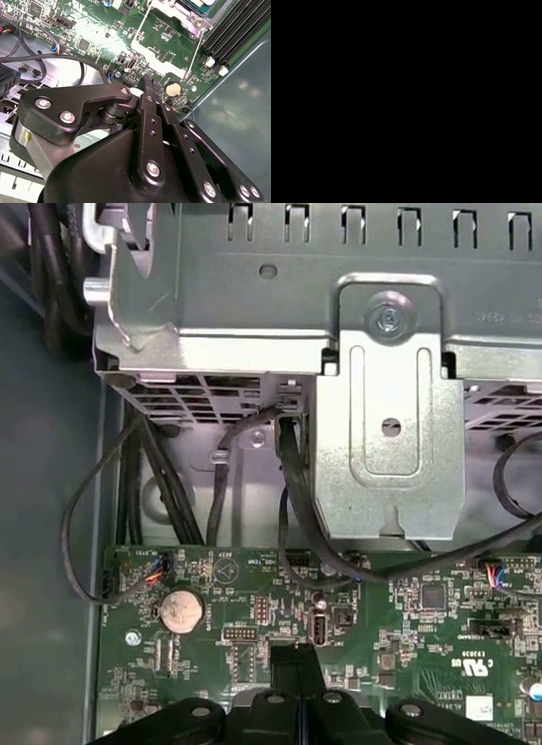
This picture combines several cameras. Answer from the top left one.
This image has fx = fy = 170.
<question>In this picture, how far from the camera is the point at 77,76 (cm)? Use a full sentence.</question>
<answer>The point at 77,76 has a depth from the camera of 23.4 cm.</answer>
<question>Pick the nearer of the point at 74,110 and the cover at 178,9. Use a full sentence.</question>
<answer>Of the point at 74,110 and the cover at 178,9, the camera is closer to the point at 74,110.</answer>
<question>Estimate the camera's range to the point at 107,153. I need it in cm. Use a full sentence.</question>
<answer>From the lens, the point at 107,153 is about 6.8 cm away.</answer>
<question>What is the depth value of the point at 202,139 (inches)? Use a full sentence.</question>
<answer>In camera coordinates, the point at 202,139 has a depth of 4.2 in.</answer>
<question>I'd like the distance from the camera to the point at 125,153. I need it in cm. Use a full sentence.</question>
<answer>The camera is separated from the point at 125,153 by 7.3 cm.</answer>
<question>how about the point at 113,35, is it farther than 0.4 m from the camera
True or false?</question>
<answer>false</answer>
